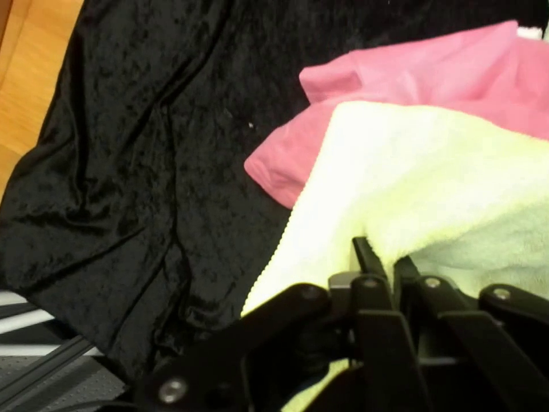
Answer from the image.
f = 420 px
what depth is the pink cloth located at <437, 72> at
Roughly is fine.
Roughly 0.31 m
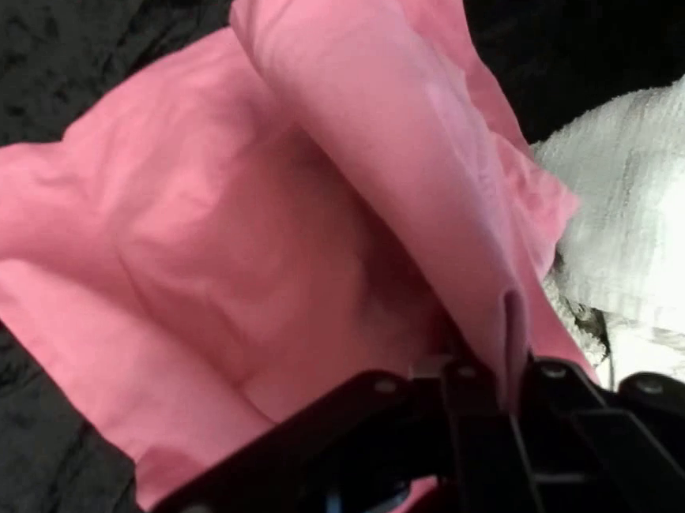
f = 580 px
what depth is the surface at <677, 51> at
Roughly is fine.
Roughly 0.38 m
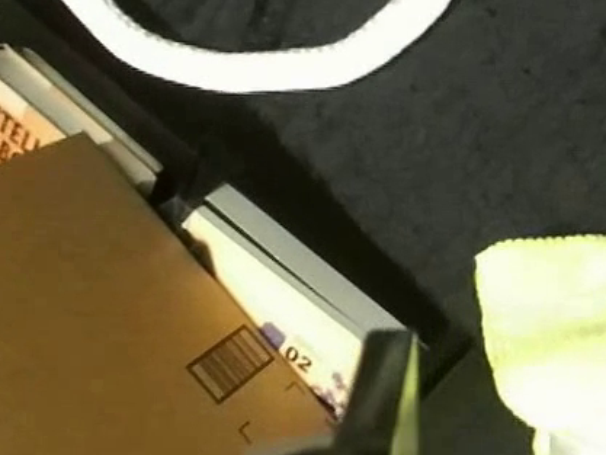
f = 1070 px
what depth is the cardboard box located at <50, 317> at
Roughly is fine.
Roughly 0.81 m
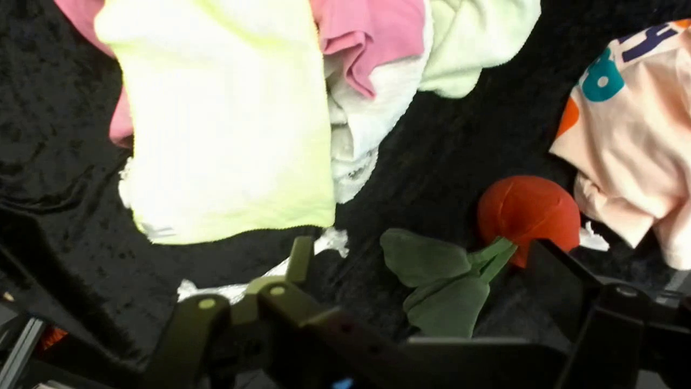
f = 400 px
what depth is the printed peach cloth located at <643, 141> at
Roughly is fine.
Roughly 0.33 m
